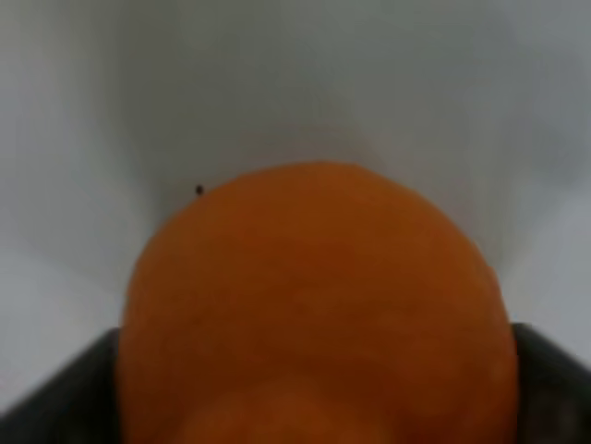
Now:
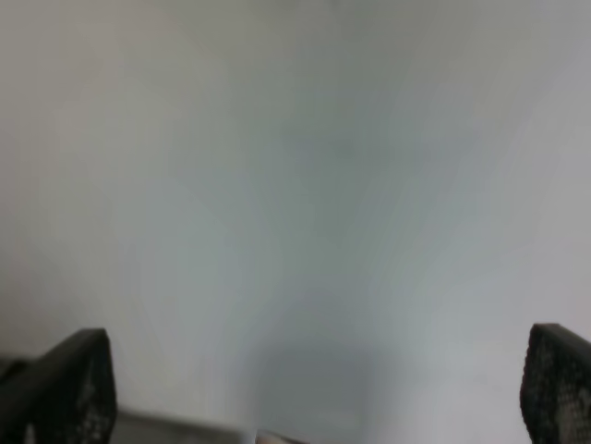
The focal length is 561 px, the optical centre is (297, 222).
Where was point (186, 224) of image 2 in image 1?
out of view
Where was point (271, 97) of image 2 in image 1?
out of view
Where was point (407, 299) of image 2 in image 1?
out of view
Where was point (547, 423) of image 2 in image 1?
on the gripper
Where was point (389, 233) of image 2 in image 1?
out of view
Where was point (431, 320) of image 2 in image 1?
out of view
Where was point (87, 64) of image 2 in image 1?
out of view
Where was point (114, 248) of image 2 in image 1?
out of view
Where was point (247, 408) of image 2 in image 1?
out of view
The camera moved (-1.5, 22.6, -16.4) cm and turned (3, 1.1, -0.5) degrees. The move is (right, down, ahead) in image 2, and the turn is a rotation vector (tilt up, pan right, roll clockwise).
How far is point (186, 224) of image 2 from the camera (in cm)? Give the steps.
Same point in image 1: out of view, so can't triangulate
Depth ≈ 34.0 cm
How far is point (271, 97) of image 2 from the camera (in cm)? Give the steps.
Same point in image 1: out of view, so can't triangulate
Depth ≈ 33.3 cm
